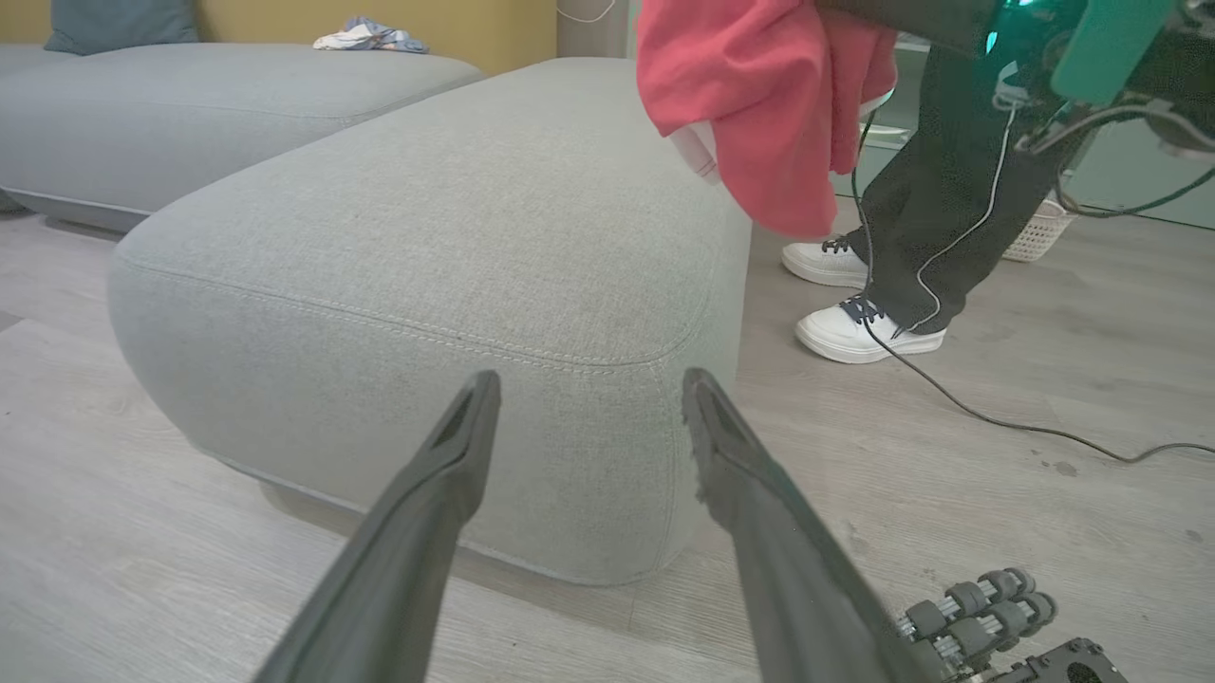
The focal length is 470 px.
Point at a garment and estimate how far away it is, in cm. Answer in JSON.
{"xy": [765, 67], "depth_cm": 18.6}
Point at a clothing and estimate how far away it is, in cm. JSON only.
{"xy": [364, 34], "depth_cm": 104.0}
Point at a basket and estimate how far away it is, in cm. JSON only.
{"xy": [1052, 219], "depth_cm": 108.6}
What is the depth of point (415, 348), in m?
0.31
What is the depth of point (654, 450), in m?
0.31
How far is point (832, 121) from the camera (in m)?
0.21
